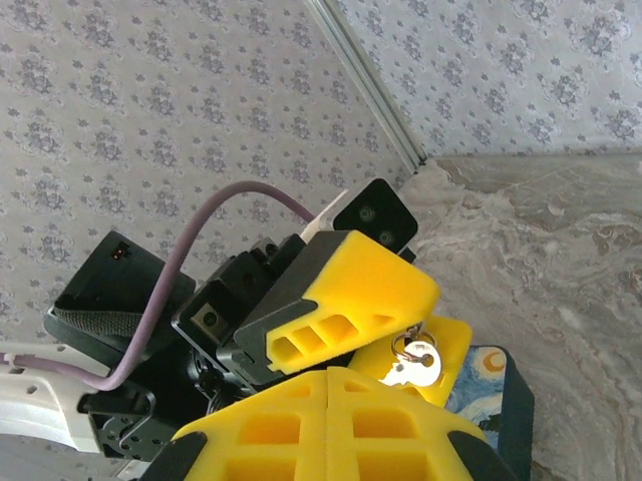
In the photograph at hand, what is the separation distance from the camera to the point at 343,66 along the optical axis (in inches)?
31.76

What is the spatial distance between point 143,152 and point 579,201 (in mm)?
668

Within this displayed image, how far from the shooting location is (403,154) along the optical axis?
2.992 ft

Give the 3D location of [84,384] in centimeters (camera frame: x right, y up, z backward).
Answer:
(-15.4, -9.3, -25.1)

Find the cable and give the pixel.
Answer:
[238,188]

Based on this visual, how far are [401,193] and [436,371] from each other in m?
0.72

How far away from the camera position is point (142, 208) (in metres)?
0.67

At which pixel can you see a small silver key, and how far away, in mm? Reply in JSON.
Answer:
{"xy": [416, 363], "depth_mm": 134}

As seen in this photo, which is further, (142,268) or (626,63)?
(626,63)

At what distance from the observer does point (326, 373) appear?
0.09m

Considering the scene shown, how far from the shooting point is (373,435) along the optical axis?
0.238ft

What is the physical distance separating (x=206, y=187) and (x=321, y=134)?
26.1cm

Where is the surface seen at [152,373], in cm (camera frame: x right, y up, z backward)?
(-10.4, -8.2, -24.0)

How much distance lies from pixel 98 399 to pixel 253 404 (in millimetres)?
224

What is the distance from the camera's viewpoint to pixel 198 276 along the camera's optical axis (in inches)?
29.01

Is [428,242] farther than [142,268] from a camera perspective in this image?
Yes

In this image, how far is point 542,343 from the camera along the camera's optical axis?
417 millimetres

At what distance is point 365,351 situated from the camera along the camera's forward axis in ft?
0.52

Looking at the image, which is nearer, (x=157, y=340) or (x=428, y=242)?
(x=157, y=340)
